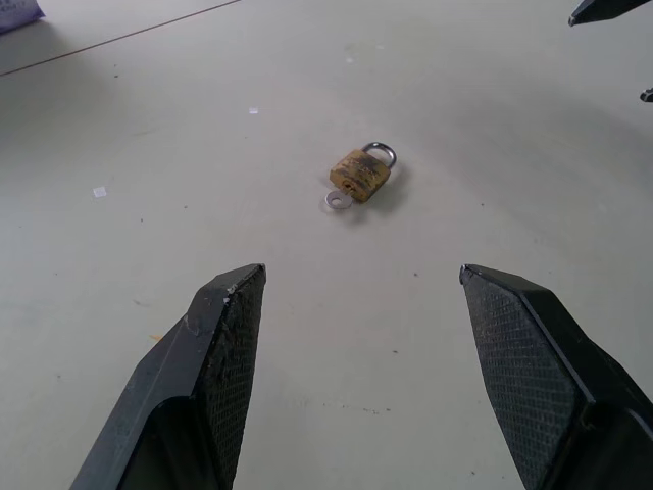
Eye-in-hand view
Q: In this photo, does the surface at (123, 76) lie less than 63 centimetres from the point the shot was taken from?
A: Yes
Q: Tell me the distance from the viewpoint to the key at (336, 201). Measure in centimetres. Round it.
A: The depth is 21 centimetres.
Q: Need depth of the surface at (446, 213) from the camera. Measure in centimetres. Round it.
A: That's 21 centimetres.
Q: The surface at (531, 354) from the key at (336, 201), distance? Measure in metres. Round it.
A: I'd say 0.15 metres.
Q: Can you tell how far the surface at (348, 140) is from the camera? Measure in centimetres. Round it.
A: It's 23 centimetres away.
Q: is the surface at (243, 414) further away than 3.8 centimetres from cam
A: Yes
